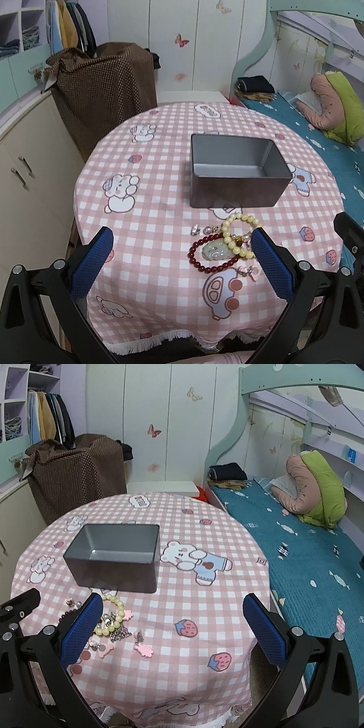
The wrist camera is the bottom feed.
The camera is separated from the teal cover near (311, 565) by 72.9 centimeters.
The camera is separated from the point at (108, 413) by 107.0 centimeters.
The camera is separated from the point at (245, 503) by 120.4 centimeters.
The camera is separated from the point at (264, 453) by 145.7 centimeters.
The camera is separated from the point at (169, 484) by 150.4 centimeters.
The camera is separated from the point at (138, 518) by 43.0 centimeters.
